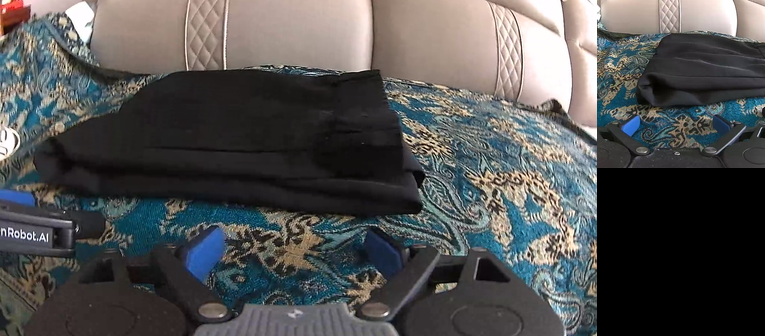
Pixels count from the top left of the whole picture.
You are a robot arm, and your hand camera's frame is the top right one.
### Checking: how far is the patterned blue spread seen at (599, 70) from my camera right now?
24.9 cm

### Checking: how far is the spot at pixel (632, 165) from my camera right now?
4.4 cm

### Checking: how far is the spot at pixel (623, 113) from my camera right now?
15.5 cm

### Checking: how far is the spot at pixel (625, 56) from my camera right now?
29.6 cm

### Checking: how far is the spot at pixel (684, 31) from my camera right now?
46.7 cm

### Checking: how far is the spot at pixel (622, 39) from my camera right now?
43.8 cm

